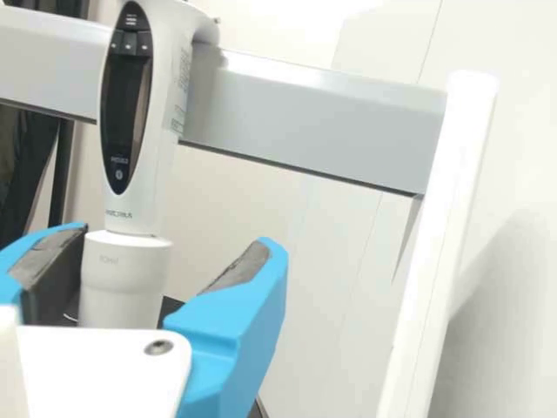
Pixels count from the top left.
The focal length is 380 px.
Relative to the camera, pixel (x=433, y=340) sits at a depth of 6 in.
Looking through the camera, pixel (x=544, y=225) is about 8 in away.
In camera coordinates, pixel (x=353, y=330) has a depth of 12 in.
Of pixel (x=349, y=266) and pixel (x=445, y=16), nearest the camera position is pixel (x=445, y=16).
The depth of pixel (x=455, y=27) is 11 in.
